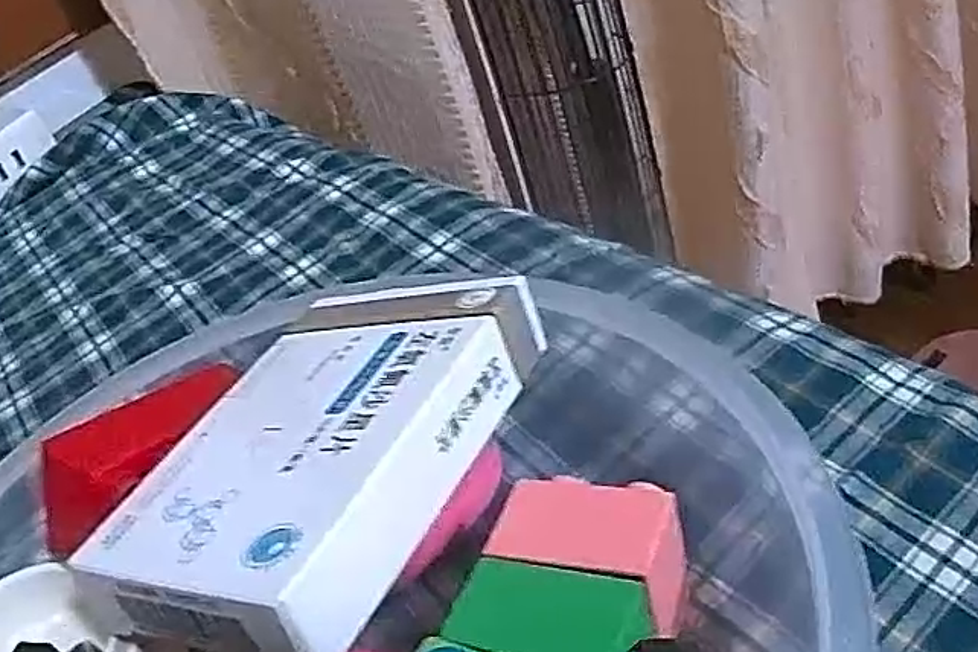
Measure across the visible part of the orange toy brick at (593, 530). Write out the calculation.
Physical size ≈ 3.6 cm
Edges: (510, 493), (685, 572)
Size in the image = √((685 − 510)² + (572 − 493)²) = 192 px
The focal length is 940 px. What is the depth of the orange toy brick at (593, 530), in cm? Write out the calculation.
Depth = focal length × physical size ÷ size in the image = 940 × 3.6 ÷ 192 = 17.6 cm
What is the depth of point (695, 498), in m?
0.196
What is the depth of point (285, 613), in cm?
14.9
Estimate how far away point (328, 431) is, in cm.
18.5
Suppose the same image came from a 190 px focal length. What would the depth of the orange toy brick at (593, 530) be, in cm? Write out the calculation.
Depth = focal length × physical size ÷ size in the image = 190 × 3.6 ÷ 192 = 3.6 cm
